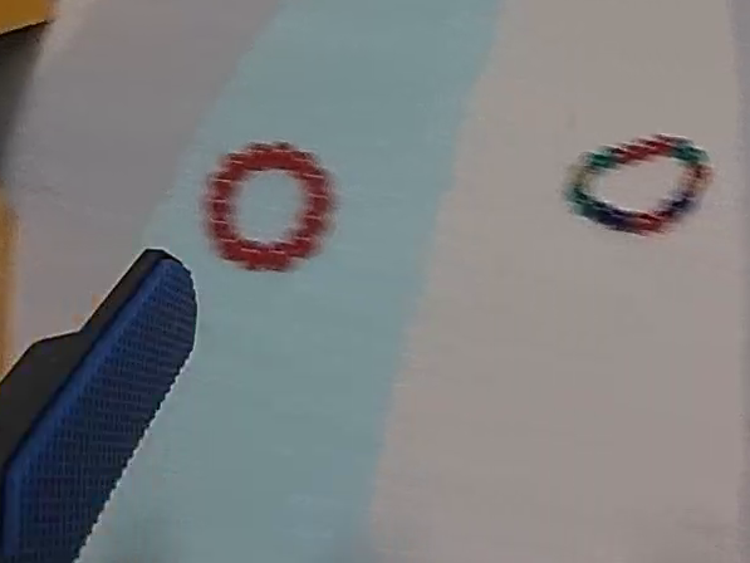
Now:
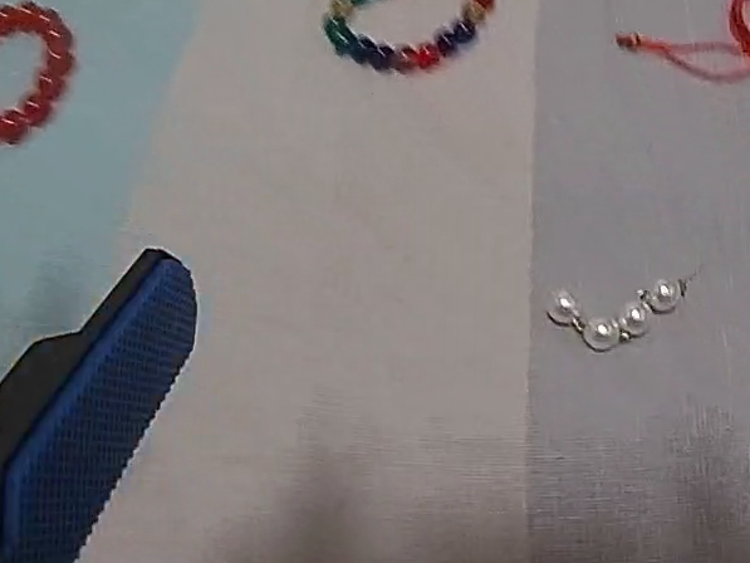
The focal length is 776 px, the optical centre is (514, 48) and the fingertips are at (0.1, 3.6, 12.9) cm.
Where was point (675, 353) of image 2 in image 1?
out of view
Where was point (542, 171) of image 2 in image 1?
out of view
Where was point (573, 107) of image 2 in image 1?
out of view
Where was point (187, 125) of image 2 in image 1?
[452, 268]
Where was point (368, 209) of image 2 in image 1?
[615, 344]
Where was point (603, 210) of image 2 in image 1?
out of view
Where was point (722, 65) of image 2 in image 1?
out of view
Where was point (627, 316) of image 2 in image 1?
out of view
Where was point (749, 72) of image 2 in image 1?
out of view
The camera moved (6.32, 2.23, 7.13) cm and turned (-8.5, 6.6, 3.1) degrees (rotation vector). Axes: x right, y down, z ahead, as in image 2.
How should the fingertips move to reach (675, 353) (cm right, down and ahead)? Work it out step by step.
Match in image 1: out of view, so can't triangulate
Depth by eye ≈ 23.3 cm
Right of the camera ≈ 5.2 cm
Down from the camera ≈ 9.9 cm
From the fingertips = (right, down, depth) - fingertips = (5.2, 9.9, 23.3) - (0.1, 3.6, 12.9) = (5.1, 6.3, 10.4) cm
Would the fingertips close on that exact spot? no
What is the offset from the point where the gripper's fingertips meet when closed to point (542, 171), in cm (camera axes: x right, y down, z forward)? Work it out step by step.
Match in image 1: out of view, so can't triangulate
Depth by eye ≈ 27.4 cm
Right of the camera = (x - centre x) * depth / focal length = (542 - 514) * 27.4 / 776 = 1.0 cm
Down from the camera = (y - centre y) * depth / focal length = (171 - 48) * 27.4 / 776 = 4.3 cm
From the fingertips = (right, down, depth) - fingertips = (1.0, 4.3, 27.4) - (0.1, 3.6, 12.9) = (0.9, 0.7, 14.5) cm
Would the fingertips close on that exact spot? no
